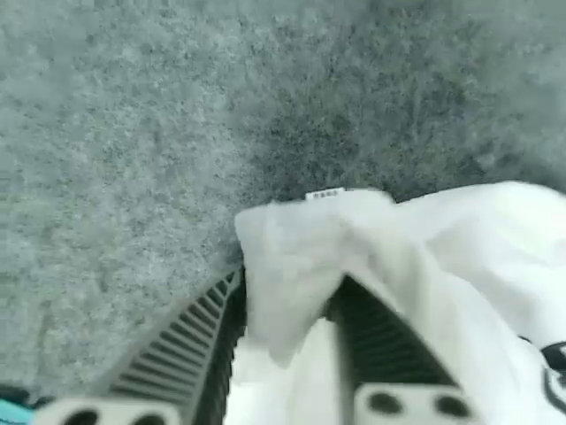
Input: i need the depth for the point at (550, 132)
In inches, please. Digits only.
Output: 6.3
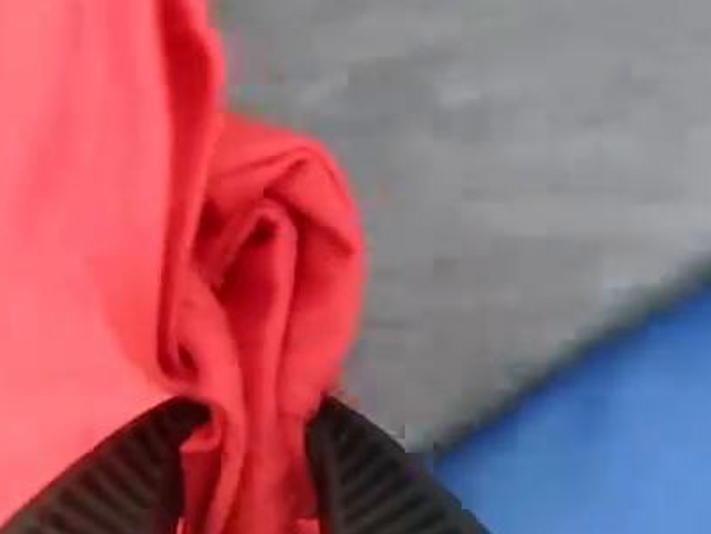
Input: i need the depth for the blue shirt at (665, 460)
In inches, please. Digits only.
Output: 8.1
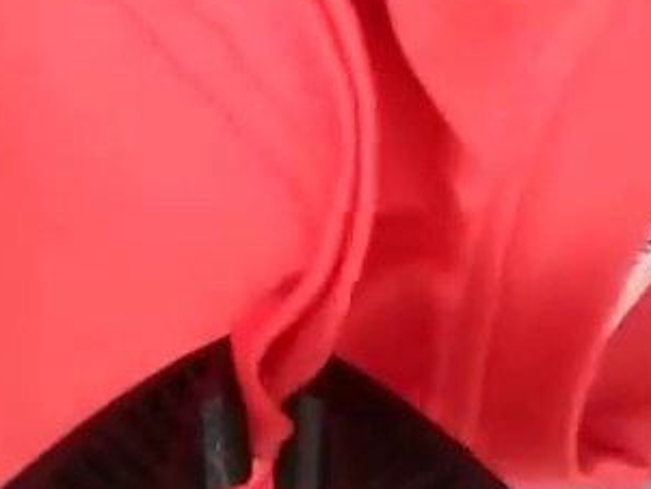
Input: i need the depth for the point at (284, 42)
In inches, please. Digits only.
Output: 4.4
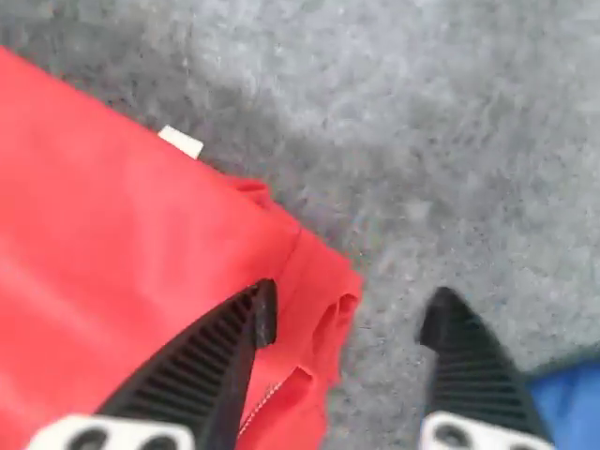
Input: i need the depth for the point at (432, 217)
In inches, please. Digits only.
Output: 6.9
